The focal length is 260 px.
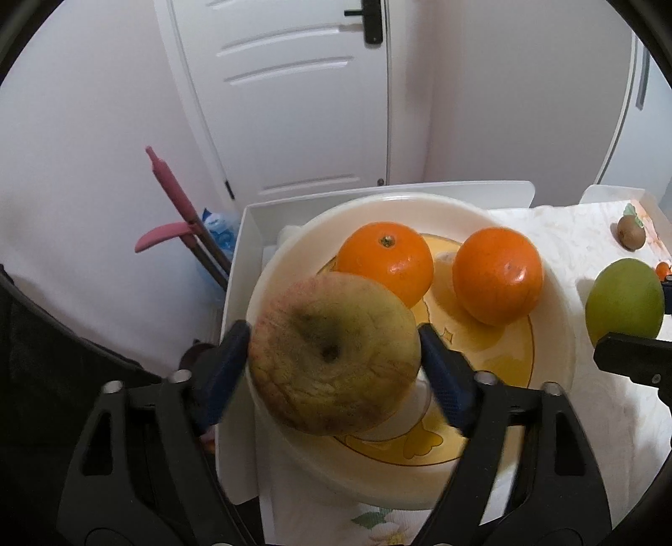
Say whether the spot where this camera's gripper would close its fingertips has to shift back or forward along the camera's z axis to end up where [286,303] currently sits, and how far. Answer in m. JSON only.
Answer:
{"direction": "back", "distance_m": 0.040}

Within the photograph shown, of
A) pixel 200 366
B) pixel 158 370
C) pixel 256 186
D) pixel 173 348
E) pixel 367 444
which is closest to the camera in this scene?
pixel 200 366

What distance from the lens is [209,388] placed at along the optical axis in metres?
0.068

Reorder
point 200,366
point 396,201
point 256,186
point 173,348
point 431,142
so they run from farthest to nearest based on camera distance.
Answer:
point 256,186 > point 431,142 > point 173,348 > point 396,201 > point 200,366

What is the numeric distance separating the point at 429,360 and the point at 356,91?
101.6cm

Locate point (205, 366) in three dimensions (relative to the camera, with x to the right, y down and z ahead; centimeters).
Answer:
(-4.6, 3.9, 7.8)

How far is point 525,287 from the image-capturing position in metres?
0.113

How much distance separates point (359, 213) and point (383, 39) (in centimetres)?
91.9

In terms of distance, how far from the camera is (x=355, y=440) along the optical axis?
109mm

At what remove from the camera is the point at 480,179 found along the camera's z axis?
713mm

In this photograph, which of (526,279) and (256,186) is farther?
(256,186)

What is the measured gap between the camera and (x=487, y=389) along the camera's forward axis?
0.062m

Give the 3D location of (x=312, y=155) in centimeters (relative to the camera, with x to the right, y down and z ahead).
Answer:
(-9.5, -44.1, 106.3)

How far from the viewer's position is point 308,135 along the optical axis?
981 mm

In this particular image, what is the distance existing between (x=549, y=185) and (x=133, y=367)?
0.846 metres

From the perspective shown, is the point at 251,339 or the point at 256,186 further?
the point at 256,186

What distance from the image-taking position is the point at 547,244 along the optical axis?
0.600 feet

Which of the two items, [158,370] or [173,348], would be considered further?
[173,348]

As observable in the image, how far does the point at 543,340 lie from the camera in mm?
120

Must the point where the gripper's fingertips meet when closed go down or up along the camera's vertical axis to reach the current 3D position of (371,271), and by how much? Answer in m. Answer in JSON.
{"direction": "up", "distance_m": 0.028}

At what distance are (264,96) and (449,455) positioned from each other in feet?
3.512

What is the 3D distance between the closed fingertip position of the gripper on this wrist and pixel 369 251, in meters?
0.042

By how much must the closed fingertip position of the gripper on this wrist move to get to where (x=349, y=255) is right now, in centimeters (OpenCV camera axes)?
(0.8, -3.6, 0.8)

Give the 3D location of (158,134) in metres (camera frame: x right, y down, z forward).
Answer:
(-0.580, -0.403, 0.632)

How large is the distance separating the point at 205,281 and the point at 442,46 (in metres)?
1.157

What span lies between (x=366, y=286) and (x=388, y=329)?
1.8cm

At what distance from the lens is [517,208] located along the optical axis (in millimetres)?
208
